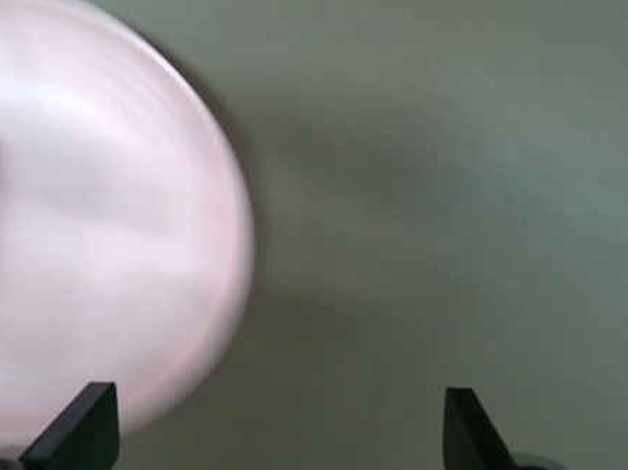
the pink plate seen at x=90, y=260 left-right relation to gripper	Left.
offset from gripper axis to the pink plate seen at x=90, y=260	Left by 9 cm / up by 3 cm.
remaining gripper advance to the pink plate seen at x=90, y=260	9 cm.
